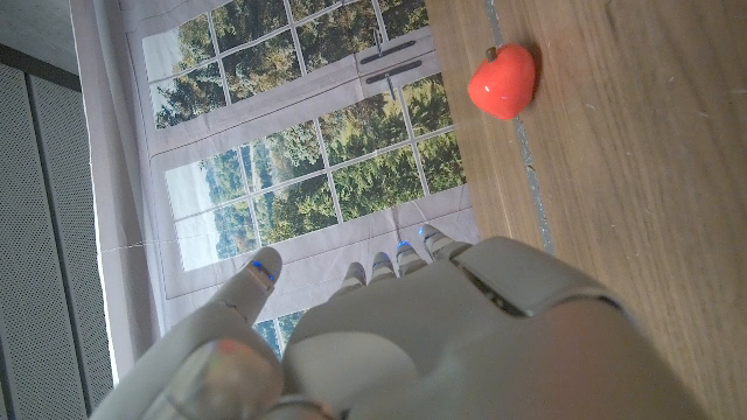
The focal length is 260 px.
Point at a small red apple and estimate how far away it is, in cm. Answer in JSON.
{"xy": [504, 79], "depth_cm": 23.9}
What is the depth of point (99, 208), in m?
0.625
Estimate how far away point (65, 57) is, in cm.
119.1
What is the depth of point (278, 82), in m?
0.613
